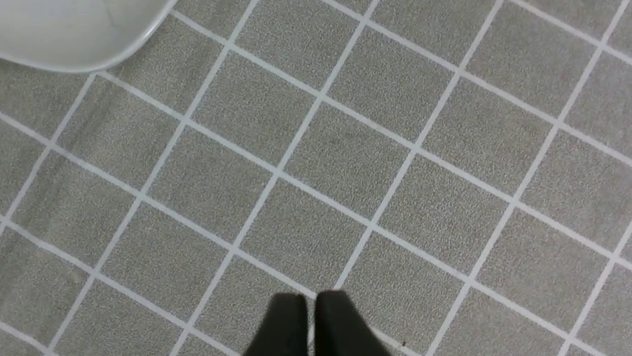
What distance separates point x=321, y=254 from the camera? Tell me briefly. Approximately 11.2 in.
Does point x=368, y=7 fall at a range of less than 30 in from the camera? yes
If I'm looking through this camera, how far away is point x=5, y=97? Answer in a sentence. That's 11.4 in.
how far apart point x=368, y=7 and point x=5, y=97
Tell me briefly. 6.8 in or so.
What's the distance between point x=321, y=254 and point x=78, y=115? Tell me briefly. About 5.1 in, straight-line.
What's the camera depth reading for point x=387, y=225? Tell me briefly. 11.3 in.
